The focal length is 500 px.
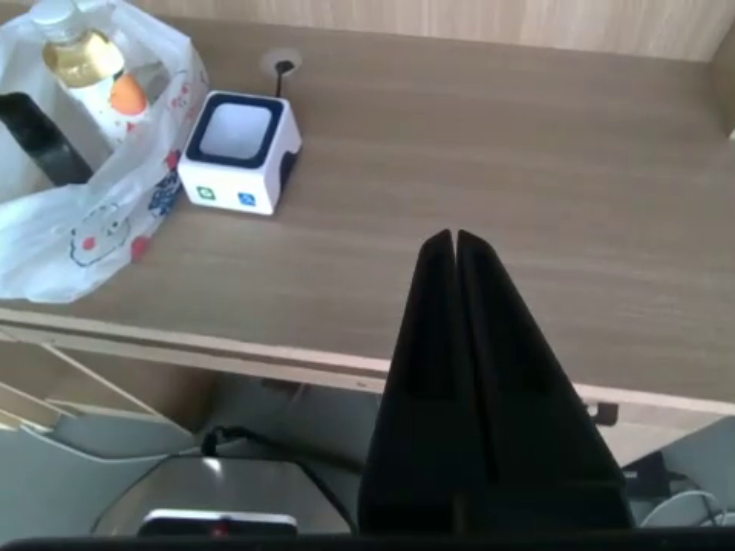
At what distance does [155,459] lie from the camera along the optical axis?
3.584 feet

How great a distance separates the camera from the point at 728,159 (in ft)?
1.815

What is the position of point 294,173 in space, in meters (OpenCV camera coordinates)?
(-0.080, -0.114, 0.566)

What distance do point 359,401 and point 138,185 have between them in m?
0.732

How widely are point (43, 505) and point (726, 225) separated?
4.270 feet

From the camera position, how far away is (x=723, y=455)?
1065 mm

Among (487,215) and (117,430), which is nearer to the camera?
(487,215)

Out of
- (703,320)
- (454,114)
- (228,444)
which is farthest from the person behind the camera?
(228,444)

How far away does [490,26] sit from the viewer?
0.642 m

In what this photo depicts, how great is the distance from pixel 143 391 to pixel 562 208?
81.2cm

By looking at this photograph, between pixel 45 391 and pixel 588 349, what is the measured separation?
112.5cm

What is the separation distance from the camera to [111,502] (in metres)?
1.053

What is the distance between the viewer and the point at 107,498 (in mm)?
1059

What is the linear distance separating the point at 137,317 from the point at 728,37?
30.65 inches

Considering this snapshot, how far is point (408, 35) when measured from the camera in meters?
0.677

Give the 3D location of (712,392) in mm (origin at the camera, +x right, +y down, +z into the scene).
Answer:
(312, 106, 421)

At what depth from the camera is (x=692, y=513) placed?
101.5 centimetres

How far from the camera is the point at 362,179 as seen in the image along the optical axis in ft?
1.829

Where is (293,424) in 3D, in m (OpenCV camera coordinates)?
(-0.157, 0.323, 1.093)

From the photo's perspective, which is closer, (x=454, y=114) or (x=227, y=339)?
(x=227, y=339)

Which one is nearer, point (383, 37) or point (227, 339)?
point (227, 339)

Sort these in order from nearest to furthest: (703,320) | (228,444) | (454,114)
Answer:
1. (703,320)
2. (454,114)
3. (228,444)

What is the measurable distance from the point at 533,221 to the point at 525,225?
11mm
